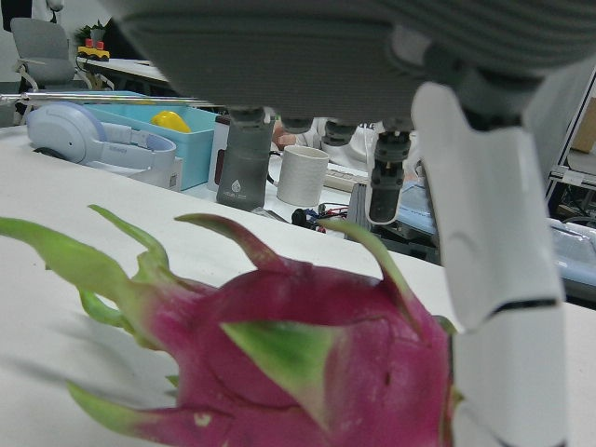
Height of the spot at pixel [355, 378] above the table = 0.085 m
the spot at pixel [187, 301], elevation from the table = 0.072 m
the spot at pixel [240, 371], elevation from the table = 0.074 m
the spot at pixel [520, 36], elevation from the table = 0.186 m
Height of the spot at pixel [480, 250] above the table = 0.155 m
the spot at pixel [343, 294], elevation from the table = 0.094 m
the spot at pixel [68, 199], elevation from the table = 0.000 m
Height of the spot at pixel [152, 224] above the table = 0.000 m
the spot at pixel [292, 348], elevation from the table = 0.099 m
